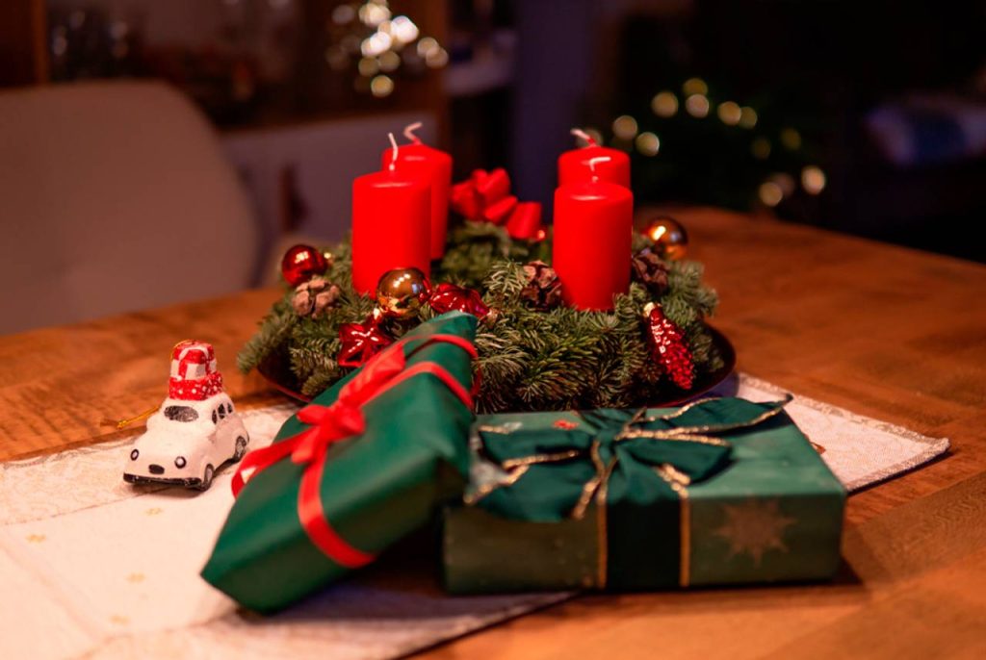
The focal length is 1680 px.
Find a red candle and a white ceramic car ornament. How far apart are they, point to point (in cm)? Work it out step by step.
Red candle: at (389, 225), depth ≈ 122.2 cm
White ceramic car ornament: at (189, 424), depth ≈ 109.4 cm
Offset across the image ≈ 18.5 cm
Depth offset = 122.2 - 109.4 = 12.8 cm
Straight-line distance = sqrt(offset across the image^2 + depth offset^2) = sqrt(18.5^2 + 12.8^2) = 22.5 cm
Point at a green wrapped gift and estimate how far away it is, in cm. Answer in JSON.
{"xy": [644, 501], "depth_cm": 93.7}
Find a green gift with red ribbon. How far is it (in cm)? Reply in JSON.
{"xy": [350, 470], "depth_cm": 92.9}
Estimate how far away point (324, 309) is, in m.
1.240
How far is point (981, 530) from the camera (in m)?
1.059
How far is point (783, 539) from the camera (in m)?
0.961
